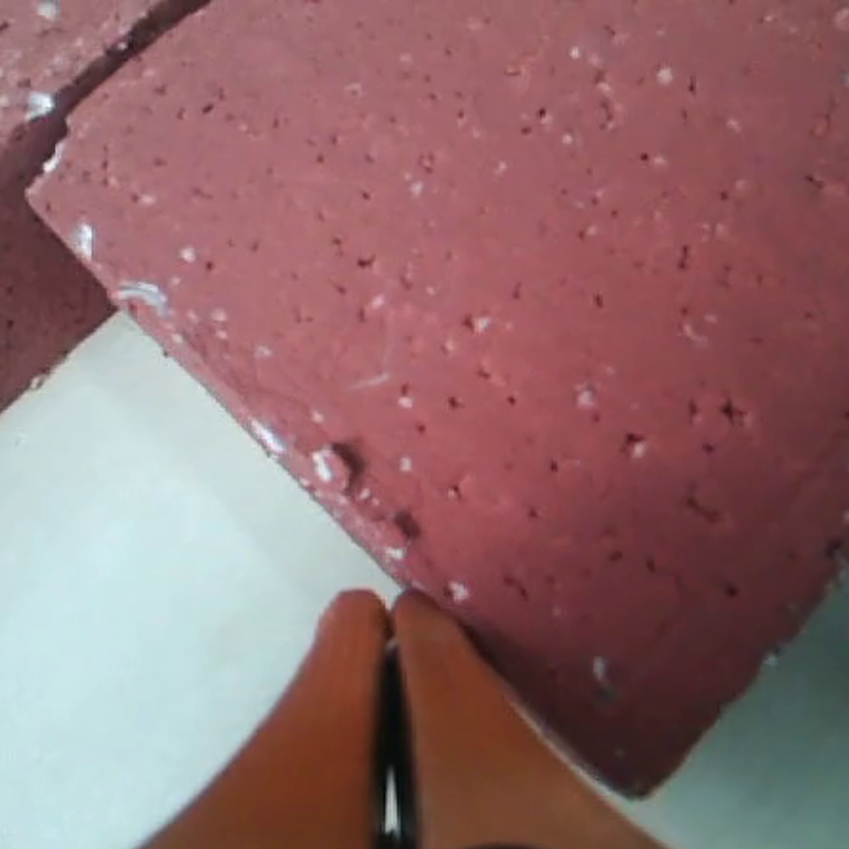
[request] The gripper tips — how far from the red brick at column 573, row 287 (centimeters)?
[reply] I'd put it at 5 cm.
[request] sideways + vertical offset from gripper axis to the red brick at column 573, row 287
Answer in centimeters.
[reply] It's 2 cm right and 5 cm up.
